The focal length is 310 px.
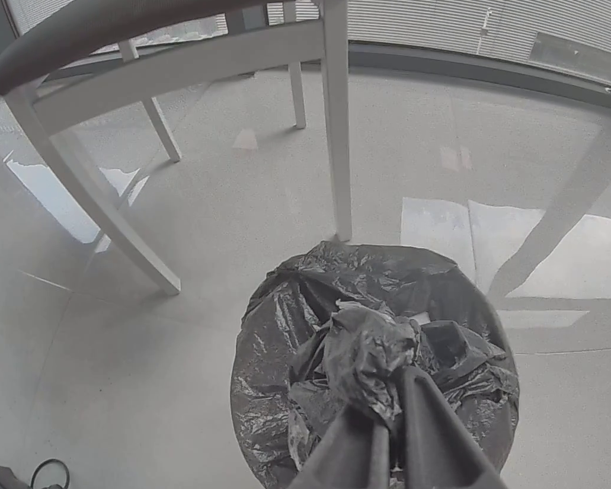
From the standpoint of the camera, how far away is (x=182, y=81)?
0.290 metres

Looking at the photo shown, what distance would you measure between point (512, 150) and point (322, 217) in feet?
1.746

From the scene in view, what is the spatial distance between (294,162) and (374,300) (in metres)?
0.526

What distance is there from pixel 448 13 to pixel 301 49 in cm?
84.4

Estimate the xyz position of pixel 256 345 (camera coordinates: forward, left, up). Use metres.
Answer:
(0.259, 0.043, -0.084)

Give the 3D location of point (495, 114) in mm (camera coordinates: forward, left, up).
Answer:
(736, -547, 386)

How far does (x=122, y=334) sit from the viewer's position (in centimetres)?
54.3

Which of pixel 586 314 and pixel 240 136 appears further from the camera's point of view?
pixel 240 136

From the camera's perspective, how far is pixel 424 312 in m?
0.249

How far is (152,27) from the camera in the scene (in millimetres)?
222

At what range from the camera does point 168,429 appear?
44.5cm

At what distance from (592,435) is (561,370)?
12.5 cm

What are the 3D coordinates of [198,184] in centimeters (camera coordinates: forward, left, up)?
(71.9, 25.5, 13.4)

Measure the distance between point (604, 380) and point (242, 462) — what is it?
0.595m

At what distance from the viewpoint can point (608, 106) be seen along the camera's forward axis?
0.692 metres

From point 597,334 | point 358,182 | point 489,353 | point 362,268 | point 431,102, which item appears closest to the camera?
point 489,353

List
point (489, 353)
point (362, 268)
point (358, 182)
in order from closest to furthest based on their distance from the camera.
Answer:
point (489, 353), point (362, 268), point (358, 182)

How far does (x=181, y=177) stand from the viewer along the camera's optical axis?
29.17 inches

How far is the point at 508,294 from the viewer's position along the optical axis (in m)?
0.461

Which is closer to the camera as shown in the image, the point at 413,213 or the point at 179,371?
the point at 179,371

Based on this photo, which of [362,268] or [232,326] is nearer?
[362,268]

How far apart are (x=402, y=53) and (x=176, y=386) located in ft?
3.459

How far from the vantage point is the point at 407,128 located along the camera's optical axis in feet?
2.412
